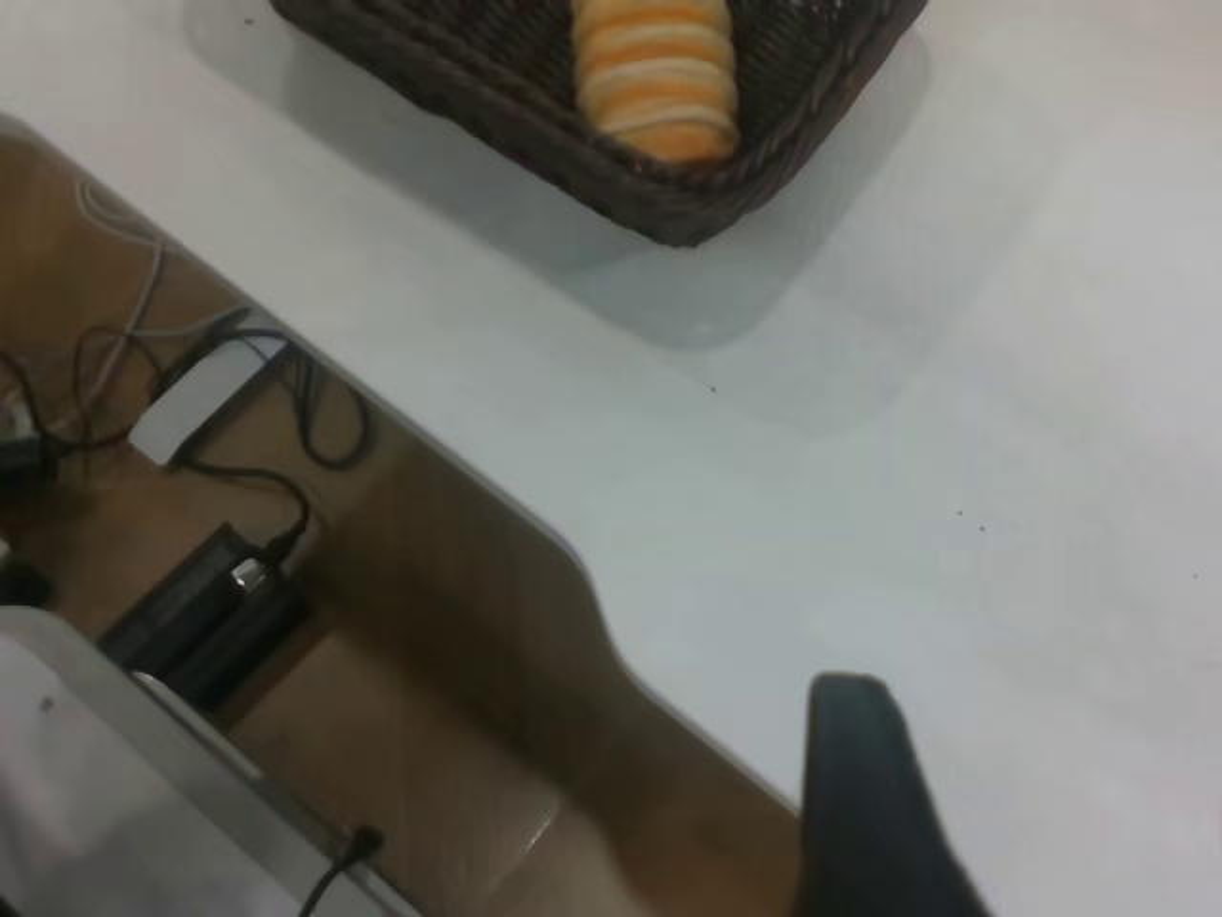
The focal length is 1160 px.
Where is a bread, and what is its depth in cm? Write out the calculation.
Location: (655, 58)
Edge pixels: (577, 81), (734, 81)
Apparent size = 734 − 577 = 157 px
Real size ≈ 6.0 cm
Depth = focal length × real size ÷ apparent size = 1160 × 6.0 ÷ 157 = 44.3 cm
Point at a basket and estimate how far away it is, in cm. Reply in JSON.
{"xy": [485, 65], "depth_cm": 41.2}
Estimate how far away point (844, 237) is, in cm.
48.7
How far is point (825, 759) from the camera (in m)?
0.11
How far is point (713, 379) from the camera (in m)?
0.46
